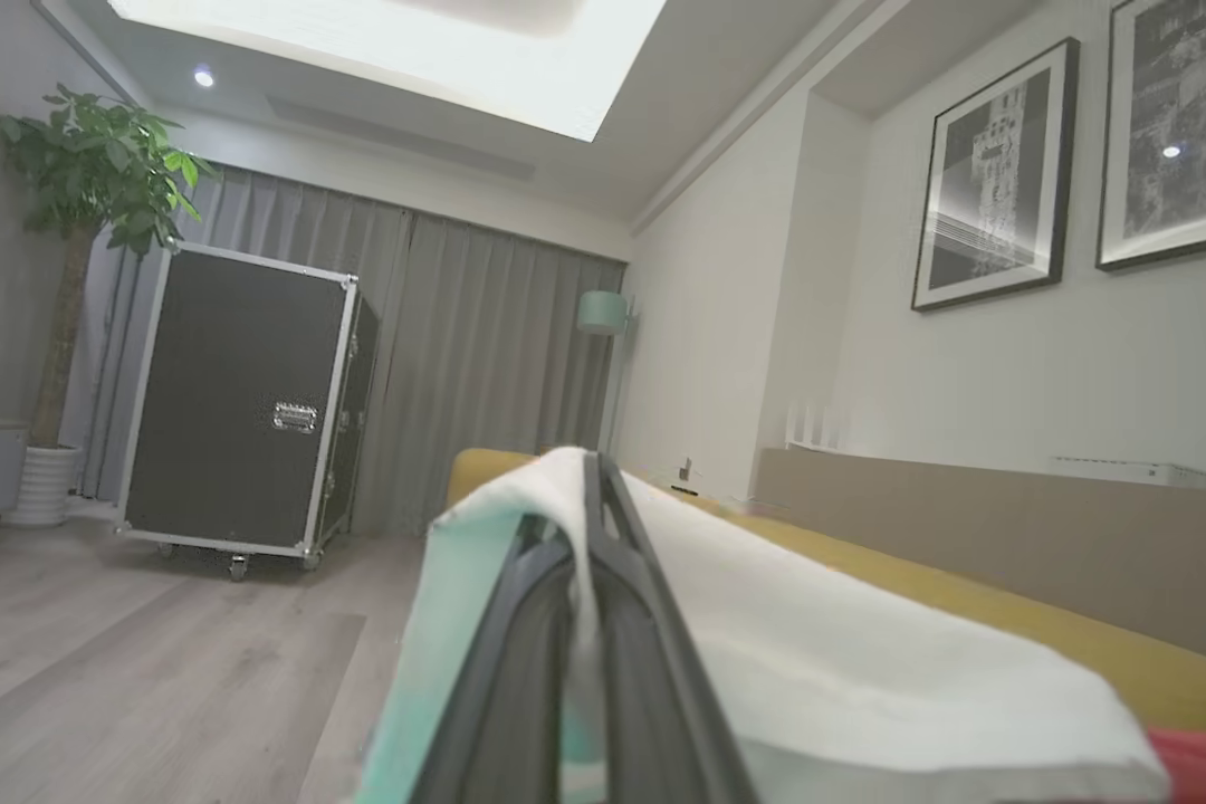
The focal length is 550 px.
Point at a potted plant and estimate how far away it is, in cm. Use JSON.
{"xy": [91, 168], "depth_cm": 218.4}
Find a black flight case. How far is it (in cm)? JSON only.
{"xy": [240, 414], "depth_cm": 215.2}
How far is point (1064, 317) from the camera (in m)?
1.21
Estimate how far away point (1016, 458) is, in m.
1.26
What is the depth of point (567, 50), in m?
2.18
